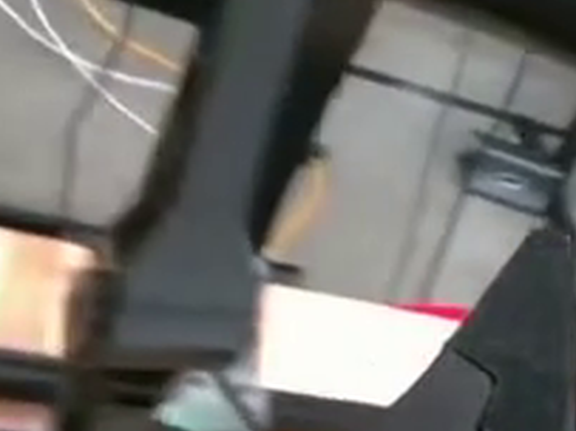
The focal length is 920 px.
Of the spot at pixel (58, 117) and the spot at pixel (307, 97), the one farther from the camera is the spot at pixel (58, 117).
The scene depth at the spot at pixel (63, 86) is 2.17 metres.
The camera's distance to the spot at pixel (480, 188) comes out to 2.44 metres.
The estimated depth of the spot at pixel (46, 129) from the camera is 2.04 metres.
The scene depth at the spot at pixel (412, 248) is 2.18 metres.
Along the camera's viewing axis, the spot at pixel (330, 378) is 0.65 metres out.
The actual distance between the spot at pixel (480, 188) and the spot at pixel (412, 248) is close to 0.38 metres.
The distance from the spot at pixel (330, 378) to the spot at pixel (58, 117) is 1.54 metres.
